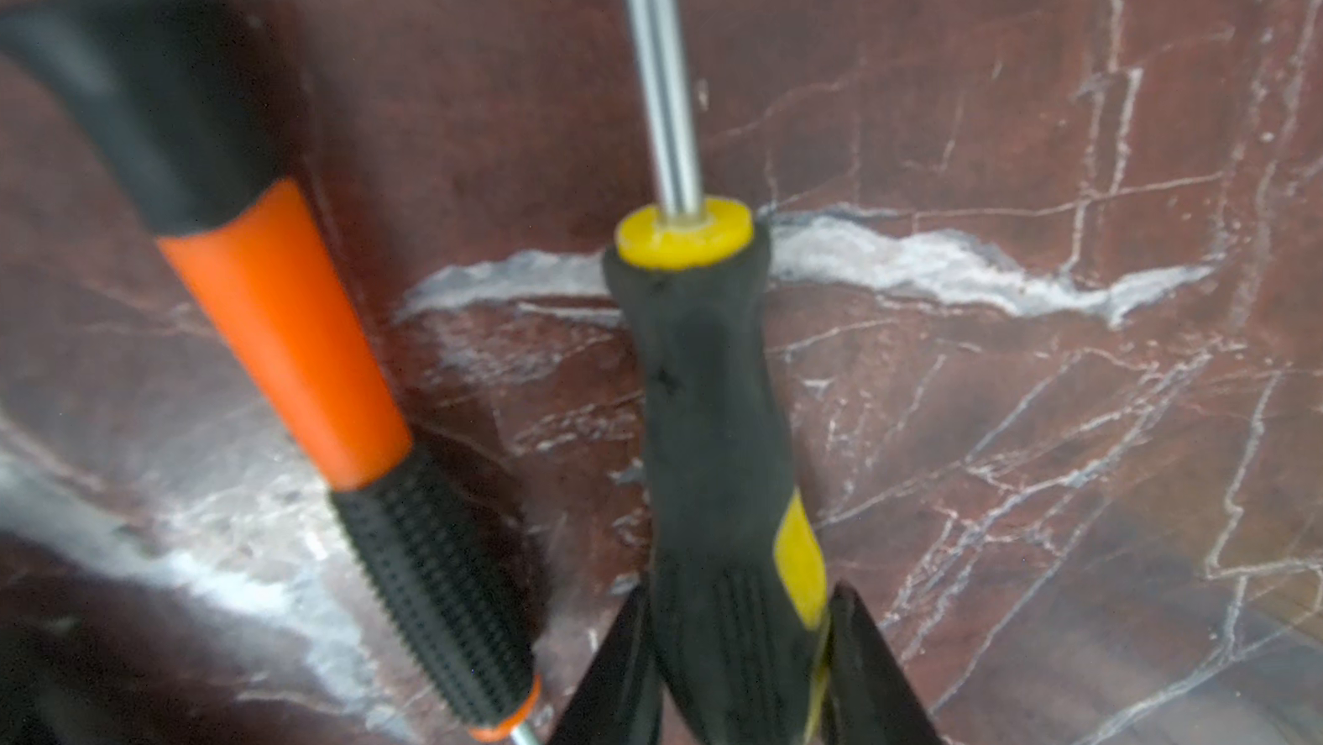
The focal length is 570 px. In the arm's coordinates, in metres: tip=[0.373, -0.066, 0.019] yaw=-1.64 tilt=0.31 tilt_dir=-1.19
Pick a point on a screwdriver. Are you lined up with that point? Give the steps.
Screwdriver: pixel (134, 52)
Where the gripper would land: (743, 615)
Offset right in the picture: about -0.056 m
Offset up in the picture: about 0.080 m
Picture right, in the arm's axes = (cos(yaw), sin(yaw)) = (cos(-1.64), sin(-1.64)) = (-0.069, -0.998)
Picture up, in the arm's axes = (-sin(yaw), cos(yaw)) = (0.998, -0.069)
Move = offset right * picture right + offset up * picture up = -0.056 * (-0.069, -0.998) + 0.080 * (0.998, -0.069) = (0.084, 0.050) m
New position = tip + move = (0.373, -0.066) + (0.084, 0.050) = (0.457, -0.016) m
Distance to move = sqrt(0.084^2 + 0.050^2) = 0.098 m
Lined up (within 0.02 m)? 0.098 >= 0.02, so no
